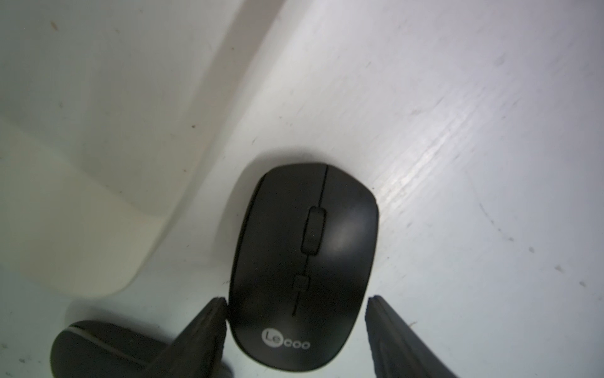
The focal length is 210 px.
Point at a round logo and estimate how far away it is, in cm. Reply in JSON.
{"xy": [271, 335], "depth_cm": 8.7}
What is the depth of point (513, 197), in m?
0.096
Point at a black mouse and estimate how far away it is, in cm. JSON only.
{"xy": [305, 252], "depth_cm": 8.5}
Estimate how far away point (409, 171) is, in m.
0.095
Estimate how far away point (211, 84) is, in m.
0.089
